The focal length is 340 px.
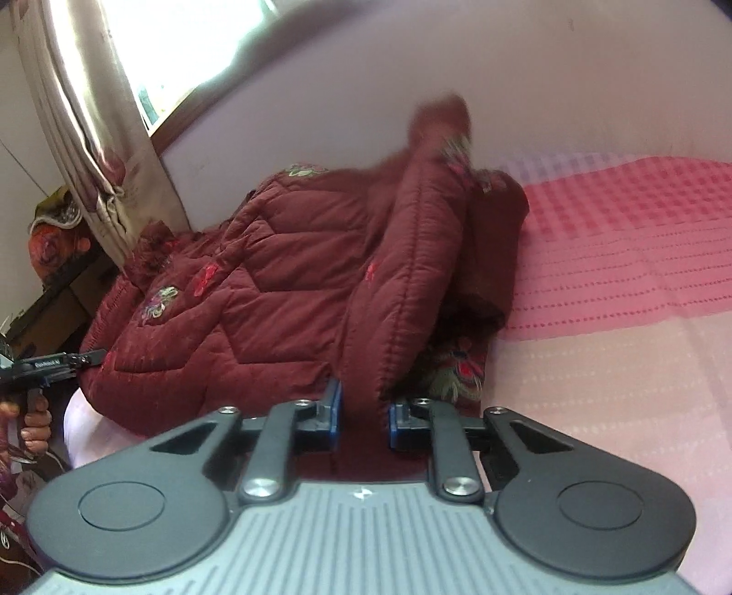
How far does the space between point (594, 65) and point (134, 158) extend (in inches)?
40.83

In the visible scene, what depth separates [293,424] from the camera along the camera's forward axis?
0.086 m

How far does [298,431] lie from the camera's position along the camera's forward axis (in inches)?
3.47

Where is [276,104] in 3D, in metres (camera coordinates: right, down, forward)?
(-0.155, -0.369, 0.526)

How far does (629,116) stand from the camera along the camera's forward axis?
12.70 inches

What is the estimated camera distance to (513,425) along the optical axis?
8.3cm

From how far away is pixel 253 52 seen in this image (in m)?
0.466

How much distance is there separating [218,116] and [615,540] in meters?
0.775

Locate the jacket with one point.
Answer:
(256, 284)

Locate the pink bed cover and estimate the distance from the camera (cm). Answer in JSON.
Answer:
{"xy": [617, 284], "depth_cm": 19.4}

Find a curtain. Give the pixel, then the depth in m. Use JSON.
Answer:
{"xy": [92, 137], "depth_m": 0.632}

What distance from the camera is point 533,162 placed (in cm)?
41.8

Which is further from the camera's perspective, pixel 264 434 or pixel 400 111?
pixel 400 111

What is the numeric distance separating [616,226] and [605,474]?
284 millimetres

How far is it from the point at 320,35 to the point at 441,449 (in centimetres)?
59.4

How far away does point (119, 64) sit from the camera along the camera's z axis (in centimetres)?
57.5

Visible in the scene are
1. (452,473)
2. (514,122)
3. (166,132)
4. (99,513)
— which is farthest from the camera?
(166,132)

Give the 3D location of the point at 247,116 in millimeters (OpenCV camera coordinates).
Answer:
(-221, -370, 559)

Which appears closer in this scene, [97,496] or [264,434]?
[97,496]

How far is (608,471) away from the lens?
55 mm
